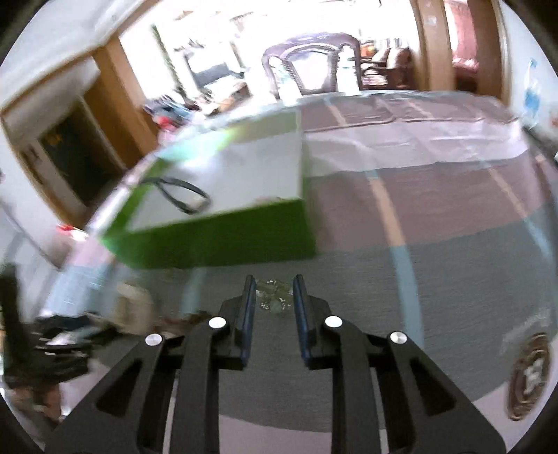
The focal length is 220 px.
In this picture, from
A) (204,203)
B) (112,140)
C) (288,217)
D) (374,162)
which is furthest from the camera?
(112,140)

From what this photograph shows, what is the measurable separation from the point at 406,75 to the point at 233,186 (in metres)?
2.507

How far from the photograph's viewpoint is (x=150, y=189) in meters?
0.327

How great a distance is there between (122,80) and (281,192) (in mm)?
3446

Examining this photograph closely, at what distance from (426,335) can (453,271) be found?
6.6cm

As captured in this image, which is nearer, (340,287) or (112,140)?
(340,287)

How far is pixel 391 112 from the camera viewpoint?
1.197ft

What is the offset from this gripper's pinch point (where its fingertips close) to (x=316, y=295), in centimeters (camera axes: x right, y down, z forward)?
(3.3, 2.2, 4.6)

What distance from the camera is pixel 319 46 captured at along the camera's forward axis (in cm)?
64.2

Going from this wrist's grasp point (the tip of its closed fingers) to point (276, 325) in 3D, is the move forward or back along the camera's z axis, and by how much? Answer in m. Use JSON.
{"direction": "forward", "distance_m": 0.038}

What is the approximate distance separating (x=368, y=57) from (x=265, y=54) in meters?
2.553

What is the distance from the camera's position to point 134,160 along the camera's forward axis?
3.168 m

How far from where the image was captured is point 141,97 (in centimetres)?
233.2

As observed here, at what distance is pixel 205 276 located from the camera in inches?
8.77

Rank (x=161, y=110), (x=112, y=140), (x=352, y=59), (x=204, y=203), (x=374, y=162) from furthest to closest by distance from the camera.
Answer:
(x=112, y=140) → (x=161, y=110) → (x=352, y=59) → (x=204, y=203) → (x=374, y=162)

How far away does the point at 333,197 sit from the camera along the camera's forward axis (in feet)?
0.810

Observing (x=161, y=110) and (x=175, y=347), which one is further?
(x=161, y=110)

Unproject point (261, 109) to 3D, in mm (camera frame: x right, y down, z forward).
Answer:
(-44, -357, 585)

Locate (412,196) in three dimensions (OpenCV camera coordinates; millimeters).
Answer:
(159, -35, 211)

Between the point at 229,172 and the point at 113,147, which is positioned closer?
the point at 229,172

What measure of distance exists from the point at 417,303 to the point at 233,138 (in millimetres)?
331

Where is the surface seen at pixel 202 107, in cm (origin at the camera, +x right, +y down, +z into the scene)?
(-121.8, -198.2, 300.4)

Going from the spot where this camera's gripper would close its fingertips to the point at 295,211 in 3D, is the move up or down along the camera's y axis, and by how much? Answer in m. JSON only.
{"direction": "up", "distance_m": 0.048}

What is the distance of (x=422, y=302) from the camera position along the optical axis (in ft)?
0.453

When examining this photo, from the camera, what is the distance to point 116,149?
3.056 meters

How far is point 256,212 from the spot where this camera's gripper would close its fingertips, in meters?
0.059

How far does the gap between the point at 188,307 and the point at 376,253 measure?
19.5cm
